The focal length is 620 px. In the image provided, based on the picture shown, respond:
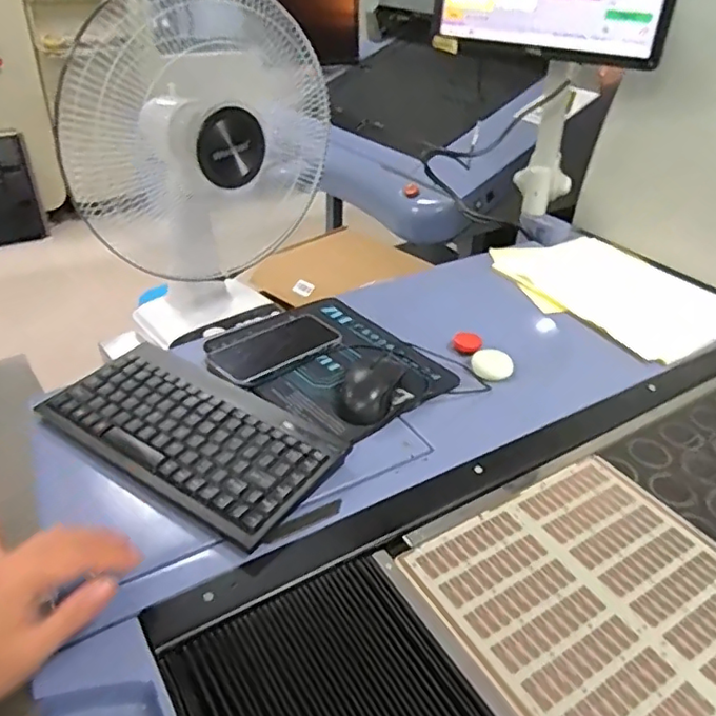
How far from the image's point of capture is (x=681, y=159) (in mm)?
981

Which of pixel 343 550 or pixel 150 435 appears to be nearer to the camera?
pixel 343 550

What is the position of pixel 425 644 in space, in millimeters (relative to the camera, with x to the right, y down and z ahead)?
(51, 215, 462)

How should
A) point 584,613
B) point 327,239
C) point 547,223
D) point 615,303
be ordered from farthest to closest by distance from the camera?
point 327,239 > point 547,223 > point 615,303 > point 584,613

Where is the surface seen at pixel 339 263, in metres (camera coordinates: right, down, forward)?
(-0.044, -0.223, 1.461)

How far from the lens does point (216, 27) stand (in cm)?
102.2

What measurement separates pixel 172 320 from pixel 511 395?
766 mm

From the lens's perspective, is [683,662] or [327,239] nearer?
[683,662]

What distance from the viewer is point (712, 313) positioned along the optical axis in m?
0.89

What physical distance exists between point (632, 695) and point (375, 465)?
0.28 meters

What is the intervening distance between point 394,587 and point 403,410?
219 millimetres

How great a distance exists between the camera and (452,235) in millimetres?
1725

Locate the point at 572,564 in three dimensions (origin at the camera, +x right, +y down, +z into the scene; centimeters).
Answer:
(18.1, 17.4, 52.0)

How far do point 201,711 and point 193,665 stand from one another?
30mm

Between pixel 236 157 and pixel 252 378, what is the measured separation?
1.589 feet

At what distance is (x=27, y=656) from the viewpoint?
39.5 cm

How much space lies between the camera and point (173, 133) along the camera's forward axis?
1.08 meters

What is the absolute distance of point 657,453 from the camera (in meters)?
0.64

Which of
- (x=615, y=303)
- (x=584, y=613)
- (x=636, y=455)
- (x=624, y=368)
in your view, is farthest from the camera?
(x=615, y=303)

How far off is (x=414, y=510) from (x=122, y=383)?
335mm

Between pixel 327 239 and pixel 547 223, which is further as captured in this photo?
pixel 327 239

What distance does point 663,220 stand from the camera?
100.5cm

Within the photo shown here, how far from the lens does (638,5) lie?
858 millimetres
